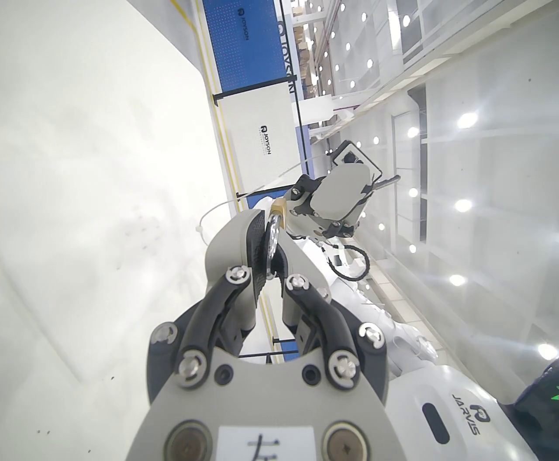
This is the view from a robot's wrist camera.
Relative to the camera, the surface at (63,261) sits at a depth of 7.1 in.
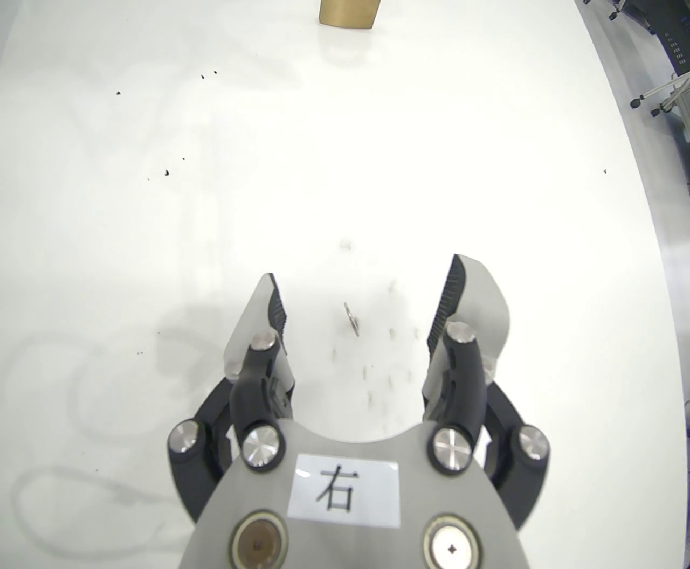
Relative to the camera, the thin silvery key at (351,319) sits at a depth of 6.2 in.
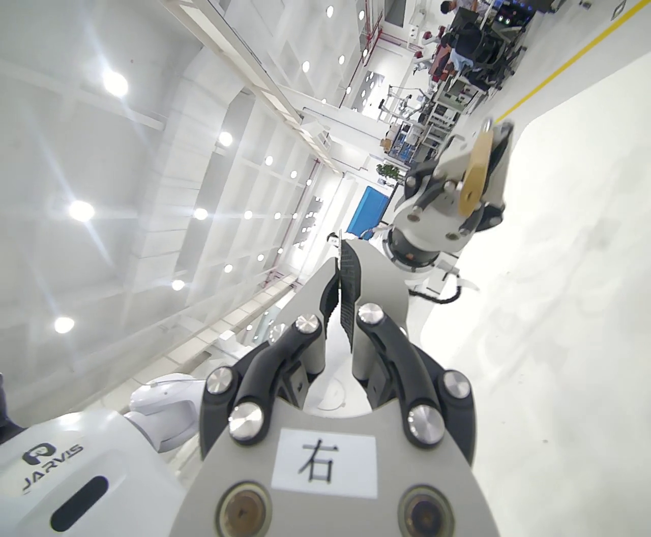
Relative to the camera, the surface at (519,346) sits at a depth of 12.2 in.
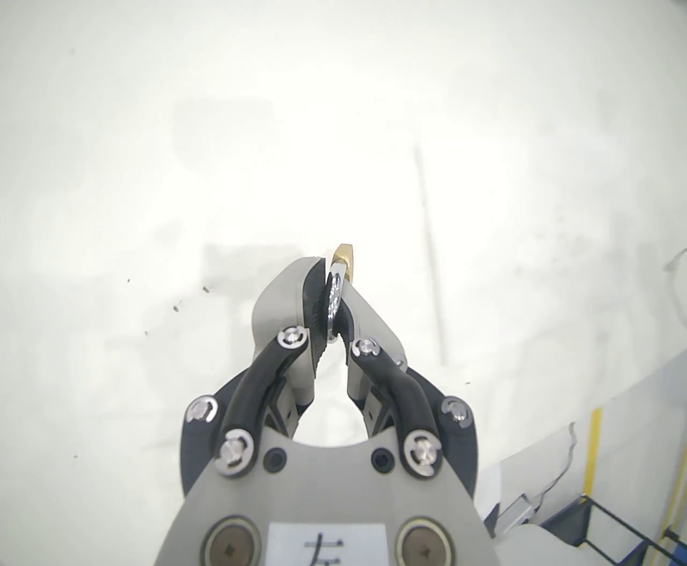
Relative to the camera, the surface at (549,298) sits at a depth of 10.5 in.
